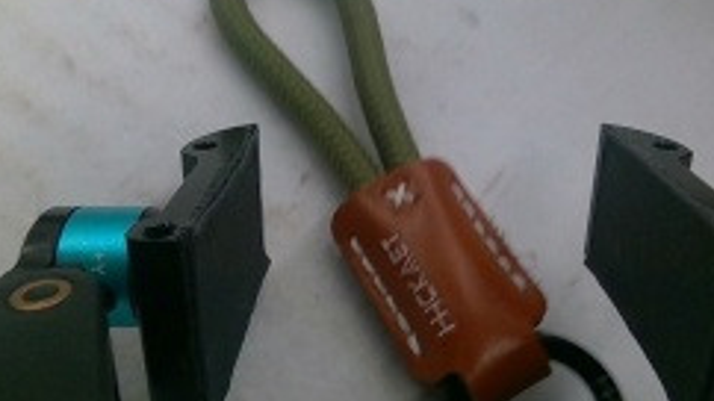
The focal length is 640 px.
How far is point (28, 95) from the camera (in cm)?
11.9
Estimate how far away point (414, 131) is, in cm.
13.2
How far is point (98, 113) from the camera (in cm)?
12.0
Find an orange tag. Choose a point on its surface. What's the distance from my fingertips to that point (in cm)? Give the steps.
Where the fingertips would meet: at (426, 210), depth ≈ 11.4 cm
Orange tag: at (455, 296), depth ≈ 10.0 cm
Ahead = object depth - fingertip depth = 10.0 - 11.4 = -1.4 cm
Right of the fingertips ≈ 0.3 cm
Down from the fingertips ≈ 1.2 cm
Straight-line distance = √(ahead² + right² + down²) = √((-1.4)² + 0.3² + 1.2²) = 1.9 cm
